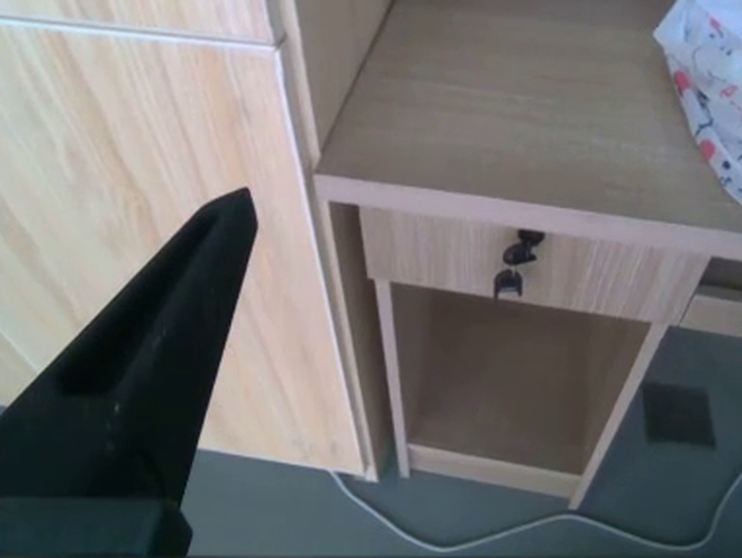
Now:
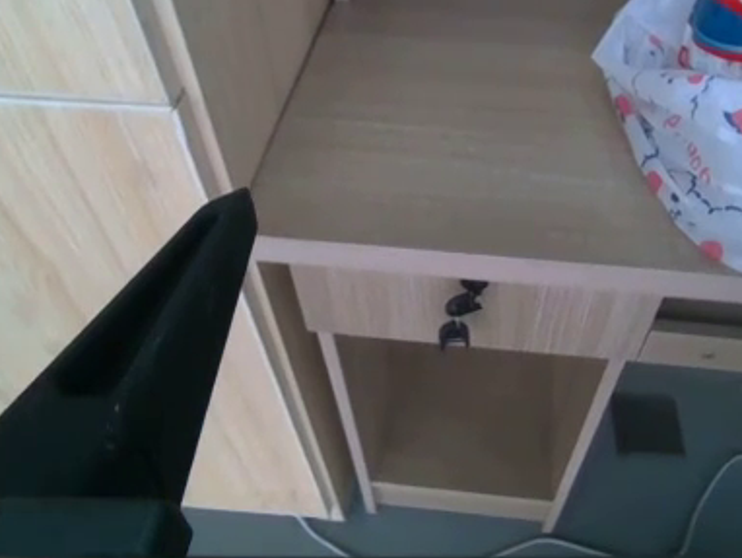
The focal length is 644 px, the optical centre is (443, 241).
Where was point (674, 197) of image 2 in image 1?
[726, 164]
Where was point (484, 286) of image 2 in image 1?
[540, 238]
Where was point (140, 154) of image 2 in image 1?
[240, 91]
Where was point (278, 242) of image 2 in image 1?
[352, 183]
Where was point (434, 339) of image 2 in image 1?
[487, 289]
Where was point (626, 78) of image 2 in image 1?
[685, 54]
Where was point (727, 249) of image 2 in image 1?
out of view
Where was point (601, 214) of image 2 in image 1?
[655, 177]
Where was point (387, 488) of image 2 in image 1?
[422, 452]
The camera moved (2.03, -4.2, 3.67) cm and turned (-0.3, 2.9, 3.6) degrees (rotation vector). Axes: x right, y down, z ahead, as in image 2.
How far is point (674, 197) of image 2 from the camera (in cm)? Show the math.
Match in image 1: (726, 164)
Lens distortion: small
Without the rotation = (726, 164) rotated by (0.3, -2.9, -3.6) degrees = (683, 146)
Disparity in y = 146 - 197 = -51 px
Pixels from centre = 146 - 241 = -95 px
Depth = (focal length × move down - pixels from centre × move ahead) / disparity = (644 × (-4.2) - (-95) × 3.67) / (-51) = (-2704.8 - (-348.65)) / (-51) = -2356.15 / (-51) = 46.2 cm
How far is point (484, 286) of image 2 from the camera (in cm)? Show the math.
Match in image 1: (540, 238)
Lens distortion: small
Without the rotation = (540, 238) rotated by (0.3, -2.9, -3.6) degrees = (506, 230)
Disparity in y = 230 - 286 = -56 px
Pixels from centre = 230 - 241 = -11 px
Depth = (focal length × move down - pixels from centre × move ahead) / disparity = (644 × (-4.2) - (-11) × 3.67) / (-56) = (-2704.8 - (-40.37)) / (-56) = -2664.43 / (-56) = 47.6 cm
